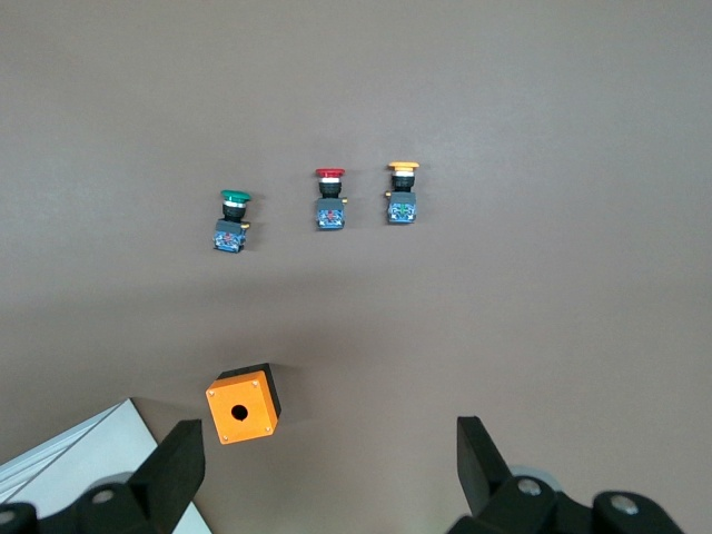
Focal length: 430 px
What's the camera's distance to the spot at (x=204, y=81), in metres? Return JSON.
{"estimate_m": 0.551}
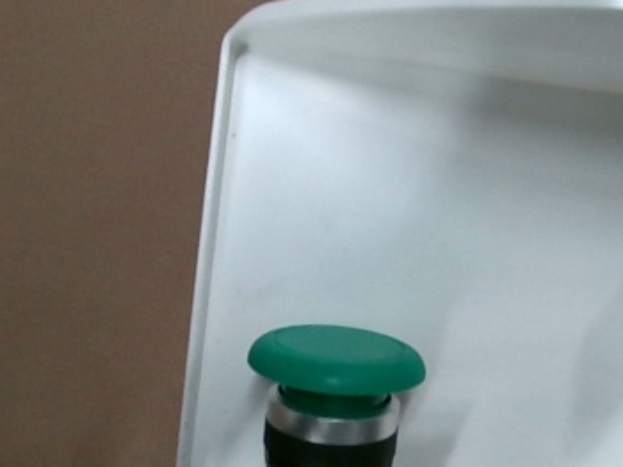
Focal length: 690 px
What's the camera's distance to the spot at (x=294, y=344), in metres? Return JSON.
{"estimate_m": 0.149}
